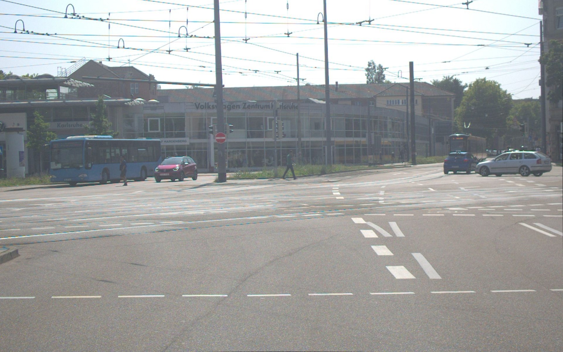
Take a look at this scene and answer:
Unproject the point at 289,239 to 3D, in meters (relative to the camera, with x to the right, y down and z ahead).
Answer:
(0.18, 1.20, 18.11)

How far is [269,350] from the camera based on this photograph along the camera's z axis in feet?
26.4

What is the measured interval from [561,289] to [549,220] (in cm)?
1104

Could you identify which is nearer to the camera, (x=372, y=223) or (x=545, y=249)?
(x=545, y=249)

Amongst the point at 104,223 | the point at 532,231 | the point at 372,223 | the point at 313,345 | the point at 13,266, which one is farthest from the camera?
the point at 104,223

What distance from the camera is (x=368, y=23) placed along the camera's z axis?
31640 mm

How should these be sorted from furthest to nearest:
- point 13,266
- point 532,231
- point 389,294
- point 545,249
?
point 532,231, point 545,249, point 13,266, point 389,294

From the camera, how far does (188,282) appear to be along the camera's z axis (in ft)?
41.0

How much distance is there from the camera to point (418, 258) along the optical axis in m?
14.9

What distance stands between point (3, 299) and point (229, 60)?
149ft

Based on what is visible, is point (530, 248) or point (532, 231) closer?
point (530, 248)

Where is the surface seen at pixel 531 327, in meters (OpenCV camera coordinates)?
(2.25, 1.38, 8.99)

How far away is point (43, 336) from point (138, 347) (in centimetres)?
96

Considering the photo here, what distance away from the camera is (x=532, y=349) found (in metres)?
8.05

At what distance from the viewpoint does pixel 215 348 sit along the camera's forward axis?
26.3 feet

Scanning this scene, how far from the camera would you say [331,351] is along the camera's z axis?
26.0 ft

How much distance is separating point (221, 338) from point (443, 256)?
762 centimetres

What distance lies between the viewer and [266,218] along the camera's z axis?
910 inches

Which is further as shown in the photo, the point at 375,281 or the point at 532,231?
the point at 532,231

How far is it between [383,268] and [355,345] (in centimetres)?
605

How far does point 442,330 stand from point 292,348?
1584 millimetres

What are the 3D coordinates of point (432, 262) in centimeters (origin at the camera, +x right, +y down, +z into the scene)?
(223, 132, 1472)

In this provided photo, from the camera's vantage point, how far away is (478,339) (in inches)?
336
